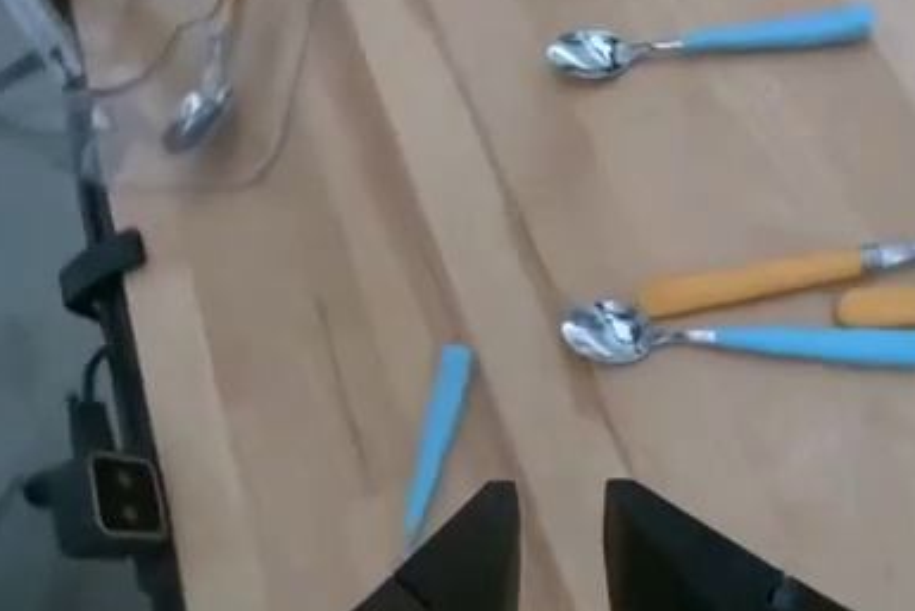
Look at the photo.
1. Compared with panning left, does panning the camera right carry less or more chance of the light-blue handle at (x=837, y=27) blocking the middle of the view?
more
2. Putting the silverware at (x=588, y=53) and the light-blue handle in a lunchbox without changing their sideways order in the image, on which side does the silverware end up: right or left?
left
